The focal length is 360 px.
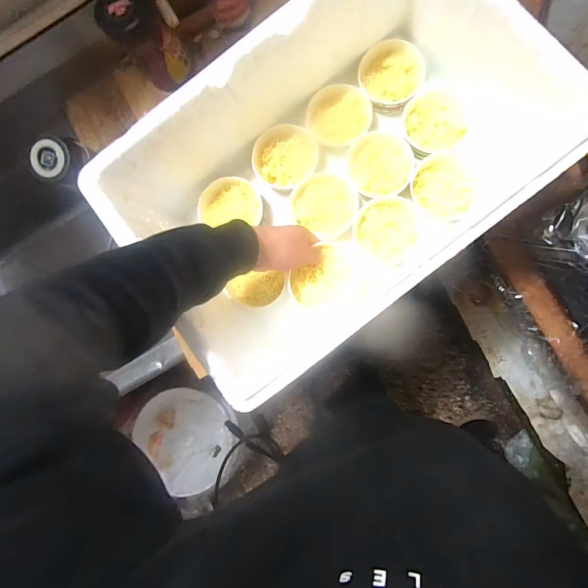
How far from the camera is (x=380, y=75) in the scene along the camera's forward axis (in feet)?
1.793

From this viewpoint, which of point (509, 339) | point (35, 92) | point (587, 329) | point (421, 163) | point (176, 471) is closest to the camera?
point (421, 163)

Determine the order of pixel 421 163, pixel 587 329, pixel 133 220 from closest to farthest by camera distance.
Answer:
1. pixel 133 220
2. pixel 421 163
3. pixel 587 329

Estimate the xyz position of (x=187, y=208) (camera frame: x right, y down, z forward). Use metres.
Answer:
(-0.174, -0.146, 0.609)

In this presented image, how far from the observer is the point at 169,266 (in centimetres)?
33.8

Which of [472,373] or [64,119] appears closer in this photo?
[64,119]

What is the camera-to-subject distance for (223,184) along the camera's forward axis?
595 millimetres

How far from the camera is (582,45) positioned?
2.479 ft

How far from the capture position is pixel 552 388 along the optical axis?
1.065m

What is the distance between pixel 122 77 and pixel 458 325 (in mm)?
1186

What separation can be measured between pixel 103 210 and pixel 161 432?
3.049ft

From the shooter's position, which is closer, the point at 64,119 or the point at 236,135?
the point at 236,135

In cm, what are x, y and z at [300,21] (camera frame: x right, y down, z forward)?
(0.8, -33.1, 40.8)

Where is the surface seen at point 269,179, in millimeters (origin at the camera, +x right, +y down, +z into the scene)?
(-38, -193, 589)

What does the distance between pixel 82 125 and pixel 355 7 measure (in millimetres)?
555

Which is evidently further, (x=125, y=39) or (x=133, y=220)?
(x=125, y=39)

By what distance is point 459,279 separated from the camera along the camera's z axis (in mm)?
1101

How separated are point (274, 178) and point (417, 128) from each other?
0.802ft

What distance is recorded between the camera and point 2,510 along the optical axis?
18.5cm

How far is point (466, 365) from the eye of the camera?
1.274 meters

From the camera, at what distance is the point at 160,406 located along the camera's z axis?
4.075 feet

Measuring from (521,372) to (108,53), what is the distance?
131.0 cm

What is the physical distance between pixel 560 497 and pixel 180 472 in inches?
47.72
